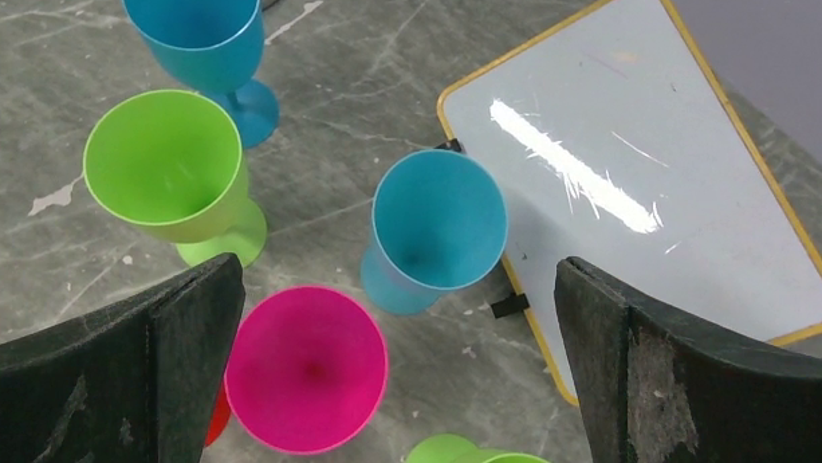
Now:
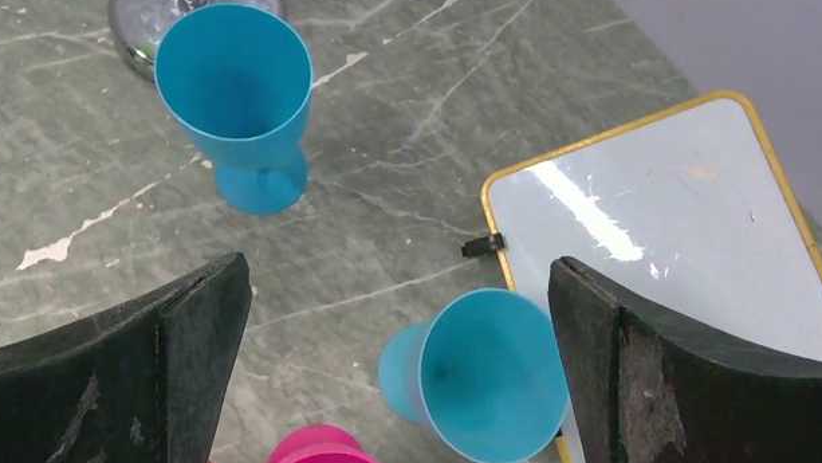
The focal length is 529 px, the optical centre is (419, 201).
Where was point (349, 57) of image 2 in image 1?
[306, 5]
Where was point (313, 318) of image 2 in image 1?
[296, 233]
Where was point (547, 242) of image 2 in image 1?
[498, 140]
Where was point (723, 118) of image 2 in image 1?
[640, 5]
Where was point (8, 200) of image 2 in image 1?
[13, 158]
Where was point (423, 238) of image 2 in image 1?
[389, 156]
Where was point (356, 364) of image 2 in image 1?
[339, 269]
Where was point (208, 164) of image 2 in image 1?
hidden
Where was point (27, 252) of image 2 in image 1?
[35, 200]
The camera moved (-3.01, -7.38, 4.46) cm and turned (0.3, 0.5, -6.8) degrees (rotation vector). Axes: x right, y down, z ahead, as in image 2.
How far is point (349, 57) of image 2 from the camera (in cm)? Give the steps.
Same point in image 1: (306, 5)
Lens distortion: small
Without the rotation = (306, 5) rotated by (-0.3, -0.5, 6.8) degrees = (325, -4)
Disparity in y = -4 - 57 = -61 px
Pixels from centre = -4 - 201 = -205 px
Depth = (focal length * move down - pixels from centre * move ahead) / disparity = (529 * (-7.38) - (-205) * 4.46) / (-61) = (-3904.02 - (-914.3)) / (-61) = -2989.72 / (-61) = 49.0 cm
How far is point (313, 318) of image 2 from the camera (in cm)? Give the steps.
Same point in image 1: (296, 233)
Lens distortion: small
Without the rotation = (296, 233) rotated by (-0.3, -0.5, 6.8) degrees = (288, 221)
Disparity in y = 221 - 318 = -97 px
Pixels from centre = 221 - 201 = 20 px
Depth = (focal length * move down - pixels from centre * move ahead) / disparity = (529 * (-7.38) - 20 * 4.46) / (-97) = (-3904.02 - 89.2) / (-97) = -3993.22 / (-97) = 41.2 cm
